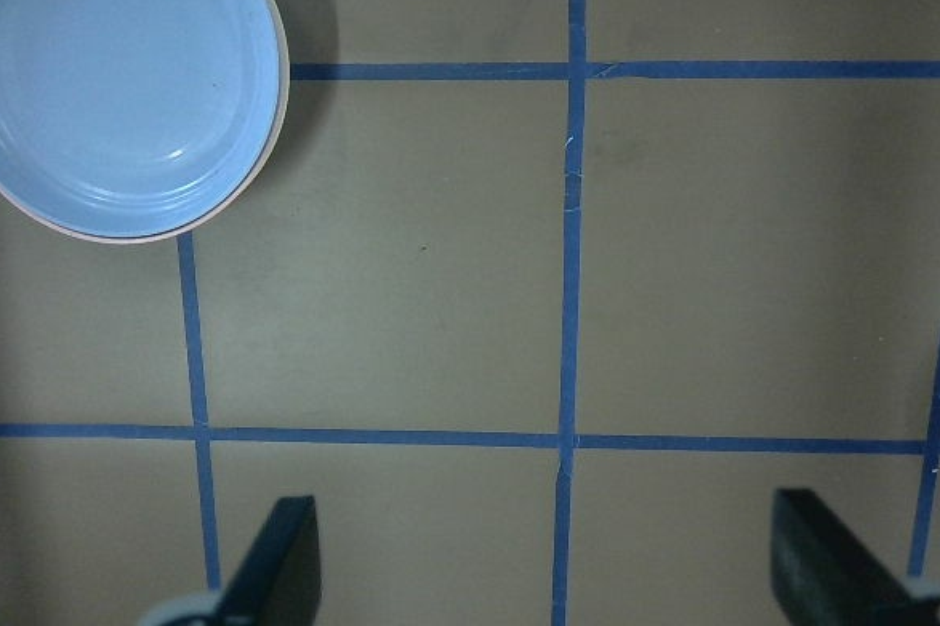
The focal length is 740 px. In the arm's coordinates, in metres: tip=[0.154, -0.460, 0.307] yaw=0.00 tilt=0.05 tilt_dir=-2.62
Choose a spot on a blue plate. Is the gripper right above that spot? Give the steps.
Blue plate: at (127, 45)
Where the gripper would land: (528, 264)
Gap right in the picture ≈ -0.241 m
Gap up in the picture ≈ 0.141 m
Picture right, in the arm's axes = (cos(yaw), sin(yaw)) = (cos(0.00), sin(0.00)) = (1.000, 0.000)
Picture up, in the arm's axes = (-sin(yaw), cos(yaw)) = (0.000, 1.000)
Move = gap right × picture right + gap up × picture up = -0.241 × (1.000, 0.000) + 0.141 × (0.000, 1.000) = (-0.241, 0.141) m
Target = tip + move = (0.154, -0.460) + (-0.241, 0.141) = (-0.087, -0.319) m
Distance to move = √((-0.241)² + 0.141²) = 0.279 m
Lined up (within 0.02 m)? 0.279 ≥ 0.02, so no
